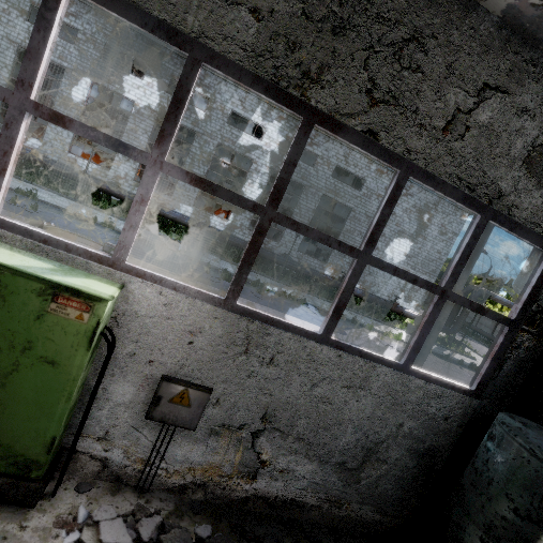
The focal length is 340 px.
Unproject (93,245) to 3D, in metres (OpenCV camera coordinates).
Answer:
(-6.70, -0.98, 13.37)

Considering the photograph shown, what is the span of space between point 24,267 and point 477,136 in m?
5.07

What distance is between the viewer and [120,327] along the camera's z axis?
13.0 feet

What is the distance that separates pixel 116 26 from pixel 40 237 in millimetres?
26290

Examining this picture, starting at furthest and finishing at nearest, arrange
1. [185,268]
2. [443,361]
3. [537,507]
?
1. [443,361]
2. [185,268]
3. [537,507]

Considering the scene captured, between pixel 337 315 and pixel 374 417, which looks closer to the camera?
pixel 337 315

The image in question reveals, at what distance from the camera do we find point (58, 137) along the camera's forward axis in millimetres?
24196

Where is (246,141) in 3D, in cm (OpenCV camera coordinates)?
(-177, -979, 2593)

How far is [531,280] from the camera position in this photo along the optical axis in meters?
4.75

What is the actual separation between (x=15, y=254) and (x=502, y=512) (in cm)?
589

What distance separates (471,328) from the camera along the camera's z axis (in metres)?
42.6

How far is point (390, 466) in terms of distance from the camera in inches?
198

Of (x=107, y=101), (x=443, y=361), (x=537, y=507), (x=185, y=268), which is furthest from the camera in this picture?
(x=107, y=101)

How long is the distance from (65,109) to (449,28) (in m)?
26.9

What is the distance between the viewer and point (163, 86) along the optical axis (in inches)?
957

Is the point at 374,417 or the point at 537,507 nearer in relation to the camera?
the point at 537,507

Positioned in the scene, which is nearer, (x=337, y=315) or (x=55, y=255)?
(x=55, y=255)

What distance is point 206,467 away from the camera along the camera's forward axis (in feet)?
15.0

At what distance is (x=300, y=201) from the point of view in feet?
90.5

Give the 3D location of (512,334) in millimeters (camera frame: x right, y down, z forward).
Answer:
(3536, 924, 4843)

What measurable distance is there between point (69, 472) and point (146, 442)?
3.10ft

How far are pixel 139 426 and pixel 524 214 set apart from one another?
5608mm

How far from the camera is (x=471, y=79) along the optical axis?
3849 mm
